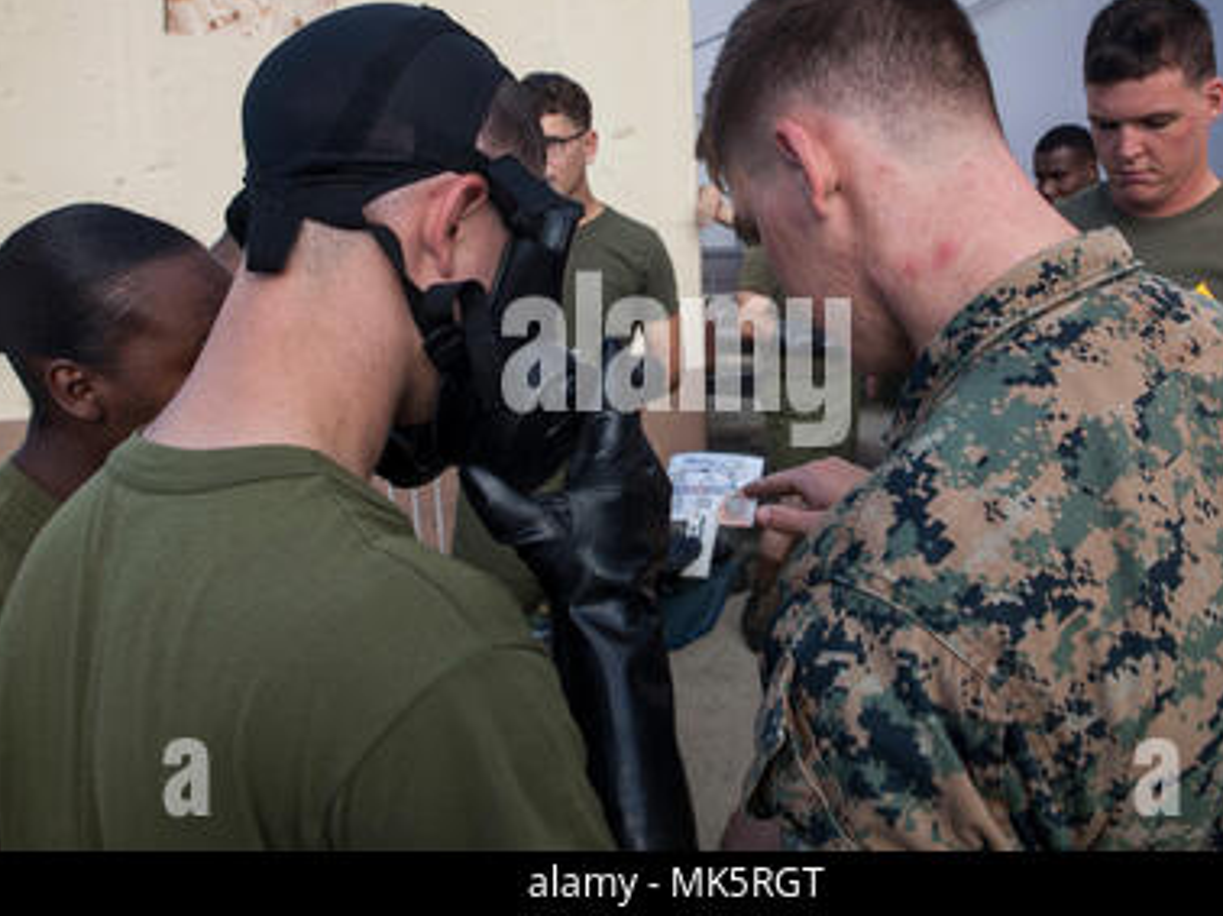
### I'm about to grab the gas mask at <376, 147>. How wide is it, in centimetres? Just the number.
18.4

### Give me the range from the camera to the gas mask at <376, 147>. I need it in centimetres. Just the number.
75.8

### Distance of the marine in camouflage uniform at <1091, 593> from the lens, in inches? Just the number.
27.6

